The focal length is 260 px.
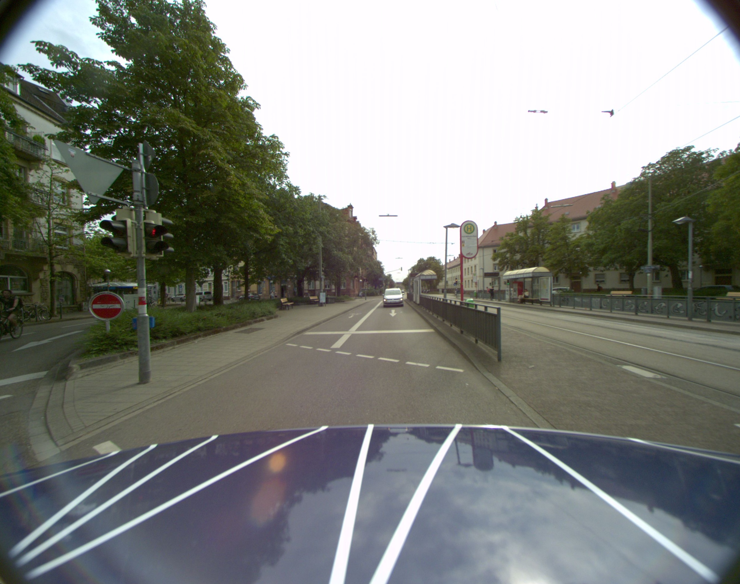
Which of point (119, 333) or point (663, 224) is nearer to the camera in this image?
point (119, 333)

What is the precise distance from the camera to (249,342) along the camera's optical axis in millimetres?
8453

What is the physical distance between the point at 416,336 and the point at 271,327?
20.9 feet

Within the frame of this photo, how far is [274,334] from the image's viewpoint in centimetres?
963

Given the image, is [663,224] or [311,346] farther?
[663,224]

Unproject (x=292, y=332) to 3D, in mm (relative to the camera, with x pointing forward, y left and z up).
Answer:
(10073, 3077, -1471)

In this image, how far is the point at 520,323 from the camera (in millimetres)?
11043

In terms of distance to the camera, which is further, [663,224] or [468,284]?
[468,284]

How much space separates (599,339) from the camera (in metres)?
7.58

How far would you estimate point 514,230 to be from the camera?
53756mm

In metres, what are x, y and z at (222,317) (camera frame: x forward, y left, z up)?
(10.71, 6.15, -0.93)

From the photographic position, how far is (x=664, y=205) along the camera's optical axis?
2123 cm

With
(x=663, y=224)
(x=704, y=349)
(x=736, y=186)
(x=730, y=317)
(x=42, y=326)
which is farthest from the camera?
(x=663, y=224)

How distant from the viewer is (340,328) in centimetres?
1174

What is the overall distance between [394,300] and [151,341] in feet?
59.9

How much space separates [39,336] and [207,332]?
8456 mm

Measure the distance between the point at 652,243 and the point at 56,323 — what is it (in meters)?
47.0

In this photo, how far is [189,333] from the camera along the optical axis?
8.21 metres

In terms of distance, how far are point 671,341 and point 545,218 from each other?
45384mm

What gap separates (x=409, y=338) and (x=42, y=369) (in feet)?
30.3

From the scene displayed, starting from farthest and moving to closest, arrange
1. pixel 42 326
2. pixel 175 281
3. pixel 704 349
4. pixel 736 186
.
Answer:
pixel 175 281
pixel 736 186
pixel 42 326
pixel 704 349

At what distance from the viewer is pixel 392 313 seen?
16.2m

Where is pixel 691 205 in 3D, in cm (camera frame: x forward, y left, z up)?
(2001, -2462, 690)
